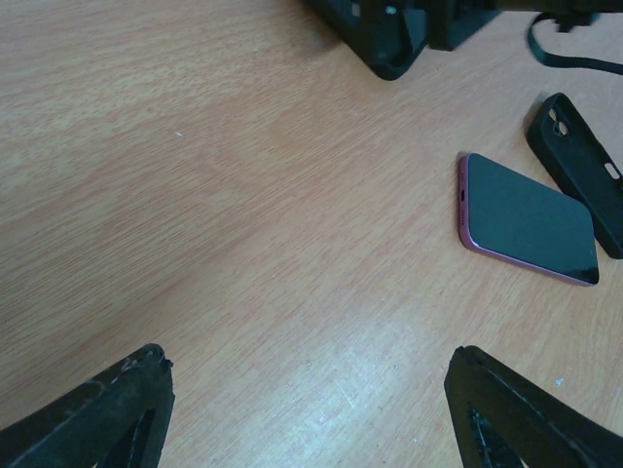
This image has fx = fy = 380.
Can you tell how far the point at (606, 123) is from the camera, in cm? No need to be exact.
about 40 centimeters
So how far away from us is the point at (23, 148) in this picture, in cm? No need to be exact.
about 15 centimeters
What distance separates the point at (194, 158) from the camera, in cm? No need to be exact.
about 18 centimeters
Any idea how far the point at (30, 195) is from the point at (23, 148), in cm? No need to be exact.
about 2 centimeters
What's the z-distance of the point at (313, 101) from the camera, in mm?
about 223 millimeters
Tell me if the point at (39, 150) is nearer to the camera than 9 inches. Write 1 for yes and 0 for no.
1
